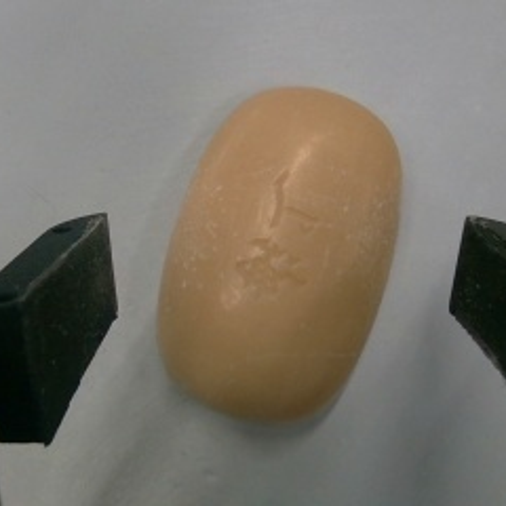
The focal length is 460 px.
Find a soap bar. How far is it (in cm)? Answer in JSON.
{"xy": [279, 260], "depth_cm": 11.4}
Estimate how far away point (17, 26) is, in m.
0.157
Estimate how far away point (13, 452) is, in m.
0.134
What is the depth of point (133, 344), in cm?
13.9
